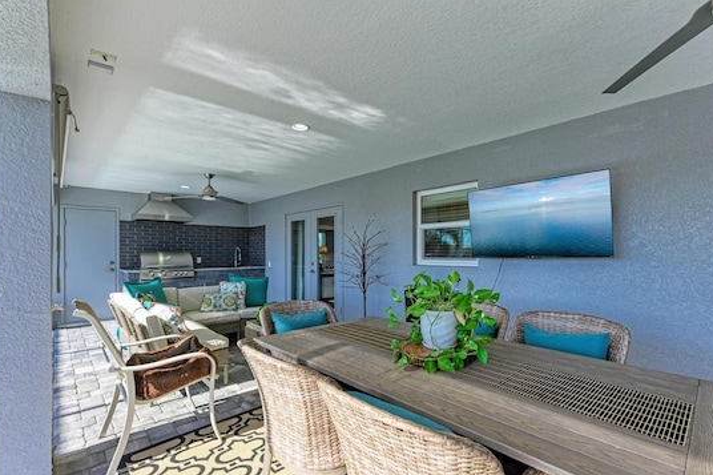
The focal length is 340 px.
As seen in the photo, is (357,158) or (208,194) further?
(208,194)

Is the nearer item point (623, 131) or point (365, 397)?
point (365, 397)

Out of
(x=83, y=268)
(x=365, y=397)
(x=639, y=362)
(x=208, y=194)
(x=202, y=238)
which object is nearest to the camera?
(x=365, y=397)

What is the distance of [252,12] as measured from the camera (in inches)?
65.8

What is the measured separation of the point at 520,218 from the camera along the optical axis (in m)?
3.04

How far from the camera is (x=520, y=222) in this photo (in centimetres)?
304

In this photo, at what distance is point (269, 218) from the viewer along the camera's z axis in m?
7.17

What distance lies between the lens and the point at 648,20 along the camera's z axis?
1654mm

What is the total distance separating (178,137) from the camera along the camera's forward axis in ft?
11.4

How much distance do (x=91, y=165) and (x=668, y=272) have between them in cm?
637

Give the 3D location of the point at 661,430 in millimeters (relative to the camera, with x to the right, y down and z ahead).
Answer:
(929, 587, 975)

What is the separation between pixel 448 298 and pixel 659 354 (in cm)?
208

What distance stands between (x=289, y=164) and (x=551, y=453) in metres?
4.12

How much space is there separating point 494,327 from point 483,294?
905mm

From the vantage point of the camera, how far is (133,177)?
5.43m

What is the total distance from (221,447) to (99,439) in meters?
0.88

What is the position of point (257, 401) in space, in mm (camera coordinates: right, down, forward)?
(-855, 1430, 2938)

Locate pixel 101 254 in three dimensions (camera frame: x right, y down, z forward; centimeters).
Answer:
(-469, 34, 645)

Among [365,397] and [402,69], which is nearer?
[365,397]

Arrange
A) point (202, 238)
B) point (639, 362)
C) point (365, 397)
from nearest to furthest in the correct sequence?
point (365, 397) → point (639, 362) → point (202, 238)

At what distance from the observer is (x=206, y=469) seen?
2.02m

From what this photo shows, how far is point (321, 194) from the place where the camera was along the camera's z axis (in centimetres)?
573

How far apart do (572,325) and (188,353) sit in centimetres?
260
